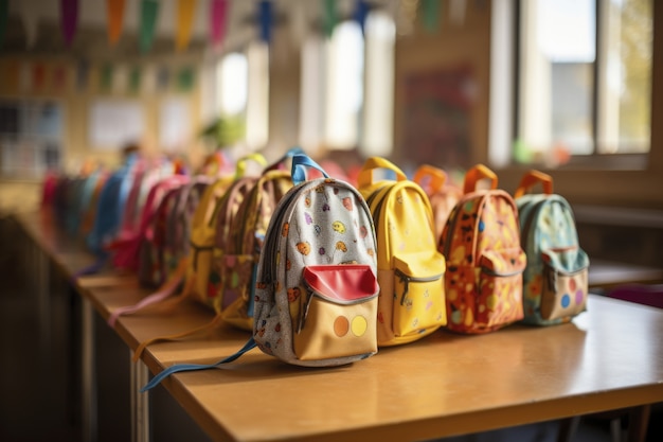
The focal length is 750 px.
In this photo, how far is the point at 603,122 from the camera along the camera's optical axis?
4383mm

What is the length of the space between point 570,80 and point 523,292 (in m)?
3.35

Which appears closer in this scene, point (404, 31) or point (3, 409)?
point (3, 409)

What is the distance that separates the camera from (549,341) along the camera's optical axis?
5.04 feet

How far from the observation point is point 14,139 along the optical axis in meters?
8.39

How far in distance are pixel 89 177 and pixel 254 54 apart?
6059 mm

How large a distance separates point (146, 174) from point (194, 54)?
21.9 ft

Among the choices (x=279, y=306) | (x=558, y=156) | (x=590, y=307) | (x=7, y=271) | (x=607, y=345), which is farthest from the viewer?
(x=7, y=271)

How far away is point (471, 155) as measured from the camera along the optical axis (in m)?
5.34

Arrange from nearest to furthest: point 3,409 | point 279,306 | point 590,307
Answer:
point 279,306
point 590,307
point 3,409

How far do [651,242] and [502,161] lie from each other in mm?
1702

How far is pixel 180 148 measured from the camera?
362 inches

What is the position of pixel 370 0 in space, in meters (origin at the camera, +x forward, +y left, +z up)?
(6.54, -0.34, 1.92)

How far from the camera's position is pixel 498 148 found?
5.17 meters

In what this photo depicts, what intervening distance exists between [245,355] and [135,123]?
26.6ft

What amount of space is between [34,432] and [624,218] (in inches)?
114

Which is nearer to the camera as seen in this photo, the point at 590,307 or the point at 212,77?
the point at 590,307

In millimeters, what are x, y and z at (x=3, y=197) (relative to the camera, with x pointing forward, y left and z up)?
(8180, 3573, 254)

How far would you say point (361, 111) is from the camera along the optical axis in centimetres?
727

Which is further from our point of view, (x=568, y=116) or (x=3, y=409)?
(x=568, y=116)

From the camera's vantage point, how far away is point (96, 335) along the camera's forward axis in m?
4.41

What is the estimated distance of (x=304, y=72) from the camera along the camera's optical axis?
8.47 m

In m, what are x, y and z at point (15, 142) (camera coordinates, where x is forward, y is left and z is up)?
(8.42, 3.55, 0.88)
